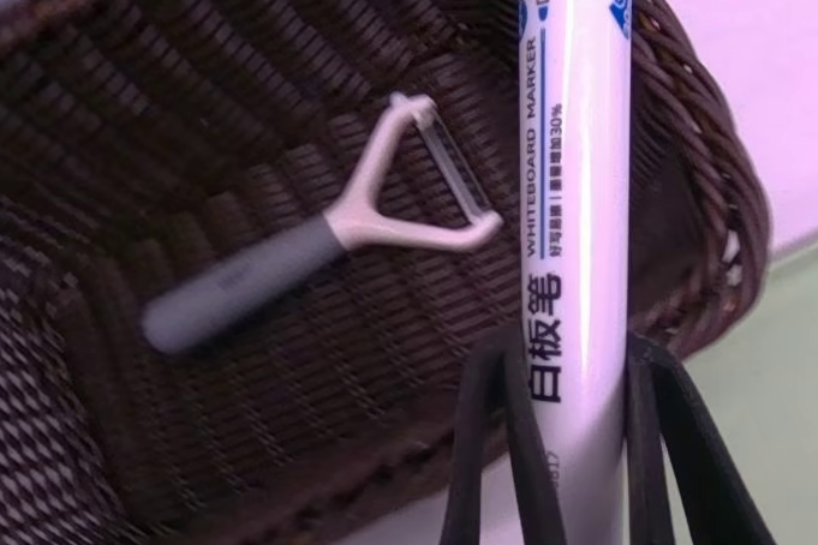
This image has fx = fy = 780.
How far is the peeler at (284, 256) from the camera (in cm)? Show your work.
Actual size ≈ 14.3 cm
Edges: (145, 336), (461, 155)
Apparent size = √((461 - 145)² + (336 - 155)²) = 364 px
Depth = focal length · actual size / apparent size = 780 · 14.3 / 364 = 30.6 cm
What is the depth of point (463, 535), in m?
0.09
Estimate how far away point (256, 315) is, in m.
0.32
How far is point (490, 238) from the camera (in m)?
0.31
